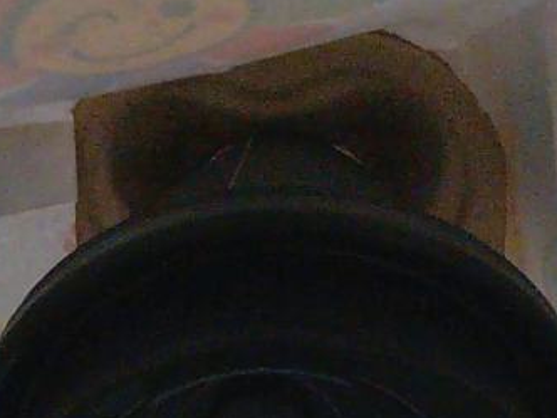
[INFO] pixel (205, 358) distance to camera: 0.07 m
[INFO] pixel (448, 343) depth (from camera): 0.07 m
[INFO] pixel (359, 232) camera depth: 0.08 m
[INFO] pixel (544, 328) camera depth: 0.08 m
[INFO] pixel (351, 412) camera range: 0.07 m
